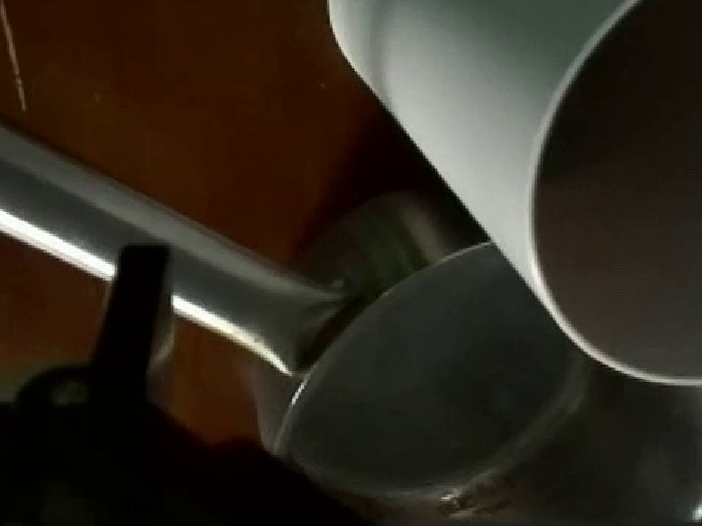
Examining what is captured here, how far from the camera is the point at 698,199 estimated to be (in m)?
0.261

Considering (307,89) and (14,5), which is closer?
(14,5)

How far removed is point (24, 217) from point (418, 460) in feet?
0.714

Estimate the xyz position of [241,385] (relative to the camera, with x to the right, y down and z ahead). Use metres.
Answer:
(-0.040, 0.044, 0.393)

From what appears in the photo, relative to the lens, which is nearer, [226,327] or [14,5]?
[226,327]

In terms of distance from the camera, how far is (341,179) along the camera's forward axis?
1.203ft

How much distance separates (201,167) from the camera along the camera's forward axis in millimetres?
350

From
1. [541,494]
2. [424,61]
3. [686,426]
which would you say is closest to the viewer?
[424,61]

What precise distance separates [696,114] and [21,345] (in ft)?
0.734

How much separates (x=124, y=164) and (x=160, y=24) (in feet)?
0.155

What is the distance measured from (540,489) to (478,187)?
8.75 inches

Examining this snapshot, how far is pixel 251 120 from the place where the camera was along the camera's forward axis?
348mm

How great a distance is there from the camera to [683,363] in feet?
0.726

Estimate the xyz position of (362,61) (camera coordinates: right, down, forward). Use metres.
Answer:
(0.003, -0.059, 0.310)

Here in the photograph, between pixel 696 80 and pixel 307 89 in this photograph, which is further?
pixel 307 89

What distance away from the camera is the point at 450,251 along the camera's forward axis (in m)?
0.307

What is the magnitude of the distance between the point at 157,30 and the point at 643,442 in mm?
221

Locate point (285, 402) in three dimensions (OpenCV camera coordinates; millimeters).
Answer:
(-19, 40, 317)

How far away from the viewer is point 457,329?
1.302 ft

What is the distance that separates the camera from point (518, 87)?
0.666 ft

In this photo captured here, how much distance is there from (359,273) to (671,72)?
0.346 feet

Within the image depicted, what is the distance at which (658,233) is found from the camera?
0.257m

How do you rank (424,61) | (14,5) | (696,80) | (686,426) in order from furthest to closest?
1. (686,426)
2. (14,5)
3. (696,80)
4. (424,61)
